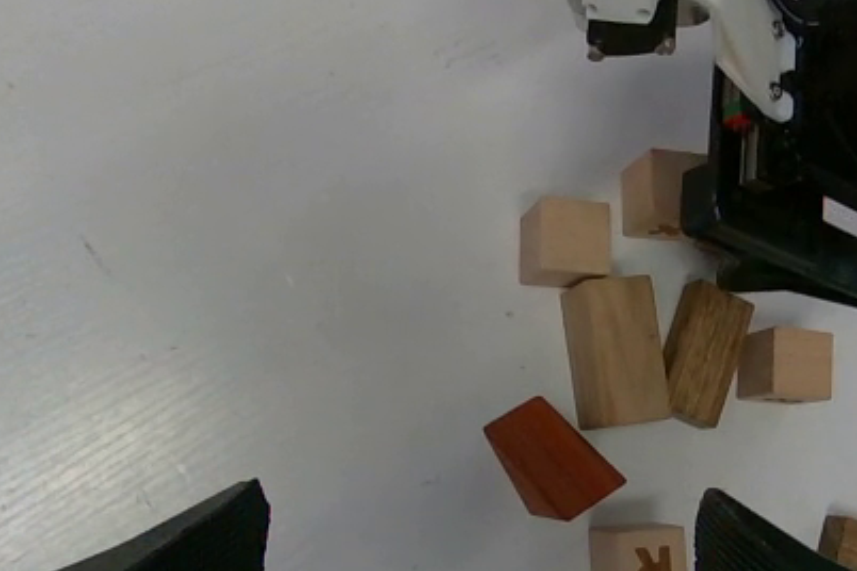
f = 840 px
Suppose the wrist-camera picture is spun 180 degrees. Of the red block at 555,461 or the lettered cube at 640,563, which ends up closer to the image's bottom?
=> the red block
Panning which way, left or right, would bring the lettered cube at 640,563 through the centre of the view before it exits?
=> right
